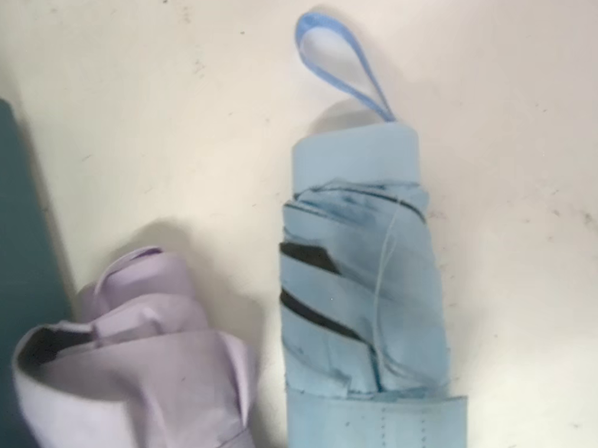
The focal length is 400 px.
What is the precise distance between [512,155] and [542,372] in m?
0.084

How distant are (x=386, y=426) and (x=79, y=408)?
10.4 centimetres

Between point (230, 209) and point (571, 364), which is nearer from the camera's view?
point (571, 364)

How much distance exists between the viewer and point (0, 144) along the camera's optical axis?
0.218 m

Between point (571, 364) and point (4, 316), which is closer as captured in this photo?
point (571, 364)

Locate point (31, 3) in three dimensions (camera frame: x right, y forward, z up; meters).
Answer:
(-0.159, 0.255, 0.122)

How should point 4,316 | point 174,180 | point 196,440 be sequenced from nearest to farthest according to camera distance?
point 196,440, point 4,316, point 174,180

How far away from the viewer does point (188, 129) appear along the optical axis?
0.212 m

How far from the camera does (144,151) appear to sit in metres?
0.218

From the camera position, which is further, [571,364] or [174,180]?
[174,180]

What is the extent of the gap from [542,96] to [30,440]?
24.9 cm

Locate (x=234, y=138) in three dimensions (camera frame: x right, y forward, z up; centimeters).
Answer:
(-3.1, 20.4, 3.9)

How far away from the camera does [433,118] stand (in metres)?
0.178

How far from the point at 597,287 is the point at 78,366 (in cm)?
20.1

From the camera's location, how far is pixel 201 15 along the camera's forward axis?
0.219 metres

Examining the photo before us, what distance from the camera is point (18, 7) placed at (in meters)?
0.258

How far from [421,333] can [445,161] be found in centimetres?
7.4

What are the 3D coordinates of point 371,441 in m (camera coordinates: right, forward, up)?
(0.025, 0.129, -0.070)

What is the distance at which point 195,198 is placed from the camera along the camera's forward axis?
0.205 meters

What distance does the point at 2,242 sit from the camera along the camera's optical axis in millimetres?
191

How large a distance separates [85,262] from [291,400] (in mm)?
141

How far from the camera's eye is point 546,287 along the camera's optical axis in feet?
0.510

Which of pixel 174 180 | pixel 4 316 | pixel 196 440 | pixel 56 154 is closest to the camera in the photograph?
pixel 196 440
